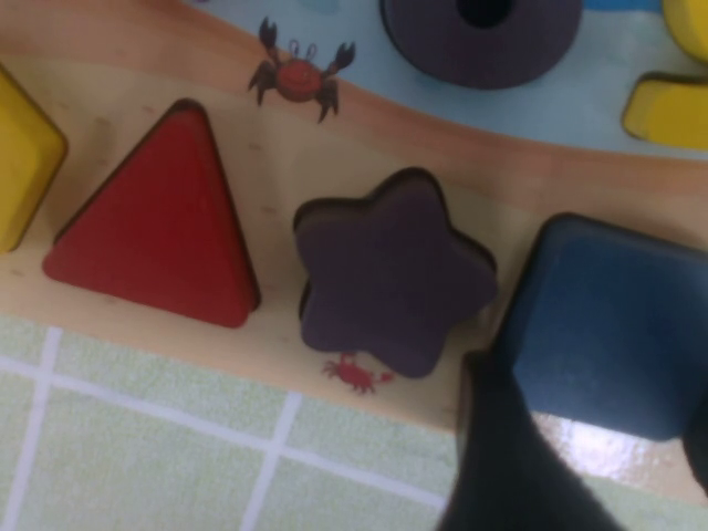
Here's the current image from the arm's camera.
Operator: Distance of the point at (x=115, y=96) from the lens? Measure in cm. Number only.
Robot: 10.4
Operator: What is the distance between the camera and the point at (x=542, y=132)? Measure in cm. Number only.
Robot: 10.2
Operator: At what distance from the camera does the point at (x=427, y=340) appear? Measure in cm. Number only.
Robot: 11.0
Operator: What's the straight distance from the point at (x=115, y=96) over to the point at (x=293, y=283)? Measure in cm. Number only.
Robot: 4.1
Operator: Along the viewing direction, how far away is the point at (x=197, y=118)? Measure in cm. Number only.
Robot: 10.1
